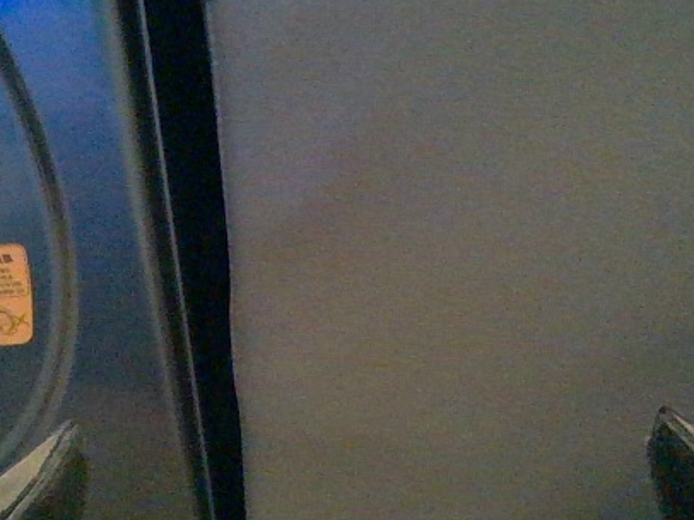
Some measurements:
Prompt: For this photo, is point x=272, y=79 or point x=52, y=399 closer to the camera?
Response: point x=272, y=79

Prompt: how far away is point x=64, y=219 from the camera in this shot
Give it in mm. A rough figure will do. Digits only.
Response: 307

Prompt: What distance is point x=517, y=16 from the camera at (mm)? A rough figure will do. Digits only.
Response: 274

